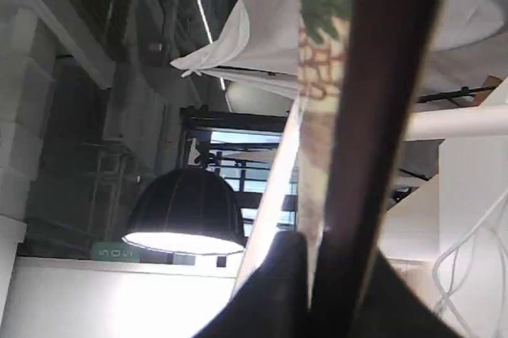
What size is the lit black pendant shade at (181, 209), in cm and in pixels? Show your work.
Real size: about 66.2 cm
Edge pixels: (136, 204), (241, 216)
Apparent size = sqrt((241 - 136)^2 + (216 - 204)^2) = 106 px
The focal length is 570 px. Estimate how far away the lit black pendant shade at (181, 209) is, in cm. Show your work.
Distance from the camera = focal length * real size / apparent size = 570 * 66.2 / 106 = 356.0 cm
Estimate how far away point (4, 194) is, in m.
3.956
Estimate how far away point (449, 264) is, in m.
1.075
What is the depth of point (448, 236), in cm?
112.0
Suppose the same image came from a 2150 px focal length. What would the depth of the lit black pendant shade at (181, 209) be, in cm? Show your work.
Distance from the camera = focal length * real size / apparent size = 2150 * 66.2 / 106 = 1342.7 cm
